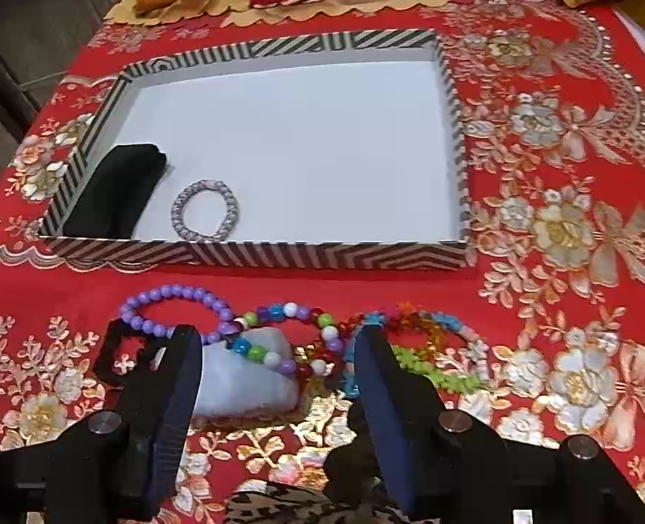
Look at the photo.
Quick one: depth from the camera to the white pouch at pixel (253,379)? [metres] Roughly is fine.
0.23 metres
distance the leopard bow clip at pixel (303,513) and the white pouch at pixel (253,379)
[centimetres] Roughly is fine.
8 centimetres
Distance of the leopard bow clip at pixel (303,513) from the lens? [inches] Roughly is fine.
8 inches
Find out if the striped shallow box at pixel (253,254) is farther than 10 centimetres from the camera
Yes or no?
Yes
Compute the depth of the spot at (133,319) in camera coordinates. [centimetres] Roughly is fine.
28 centimetres
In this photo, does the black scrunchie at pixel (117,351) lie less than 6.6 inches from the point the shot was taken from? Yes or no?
No
